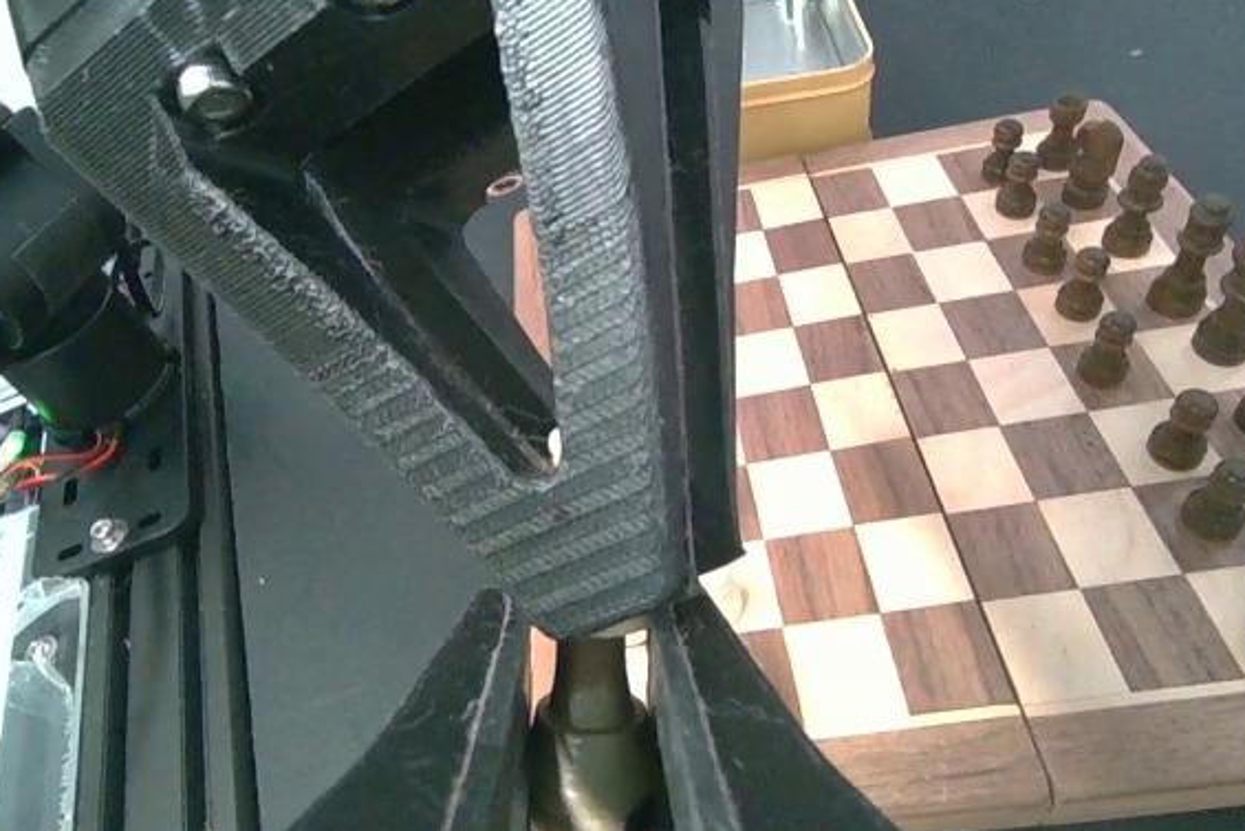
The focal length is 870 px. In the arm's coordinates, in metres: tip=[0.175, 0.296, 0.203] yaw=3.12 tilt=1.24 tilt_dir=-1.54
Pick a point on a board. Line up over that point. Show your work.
Board: pixel (972, 591)
Spot straight below the gripper: (589, 631)
Error right in the picture ≈ 0.090 m
Error up in the picture ≈ 0.085 m
Picture right, in the arm's axes = (cos(yaw), sin(yaw)) = (cos(3.12), sin(3.12)) = (-1.000, 0.022)
Picture up, in the arm's axes = (-sin(yaw), cos(yaw)) = (-0.022, -1.000)
Move = error right × picture right + error up × picture up = 0.090 × (-1.000, 0.022) + 0.085 × (-0.022, -1.000) = (-0.092, -0.083) m
Target = tip + move = (0.175, 0.296) + (-0.092, -0.083) = (0.083, 0.213) m
Distance to move = √((-0.092)² + (-0.083)²) = 0.124 m
Already lined up (within 0.02 m)? 0.124 ≥ 0.02, so no
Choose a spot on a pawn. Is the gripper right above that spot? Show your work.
Pawn: pixel (1177, 444)
Spot straight below the gripper: (589, 631)
Error right in the picture ≈ 0.162 m
Error up in the picture ≈ 0.122 m
Picture right, in the arm's axes = (cos(yaw), sin(yaw)) = (cos(3.12), sin(3.12)) = (-1.000, 0.022)
Picture up, in the arm's axes = (-sin(yaw), cos(yaw)) = (-0.022, -1.000)
Move = error right × picture right + error up × picture up = 0.162 × (-1.000, 0.022) + 0.122 × (-0.022, -1.000) = (-0.165, -0.118) m
Target = tip + move = (0.175, 0.296) + (-0.165, -0.118) = (0.010, 0.178) m
Distance to move = √((-0.165)² + (-0.118)²) = 0.203 m
Lined up (within 0.02 m)? 0.203 ≥ 0.02, so no
